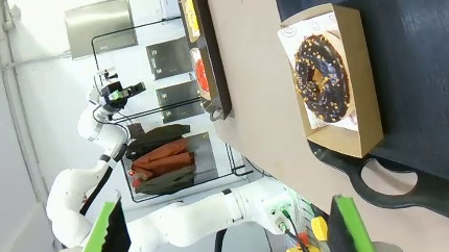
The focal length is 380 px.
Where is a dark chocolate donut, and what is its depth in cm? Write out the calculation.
Location: (321, 75)
Opposite edges: (306, 38), (336, 120)
Size in the image = √((336 - 306)² + (120 - 38)²) = 87 px
Real size ≈ 9.0 cm
Distance = focal length × real size / size in the image = 380 × 9.0 / 87 = 39.3 cm
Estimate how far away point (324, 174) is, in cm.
52.0
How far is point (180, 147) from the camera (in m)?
4.241
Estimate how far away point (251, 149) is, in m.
0.883
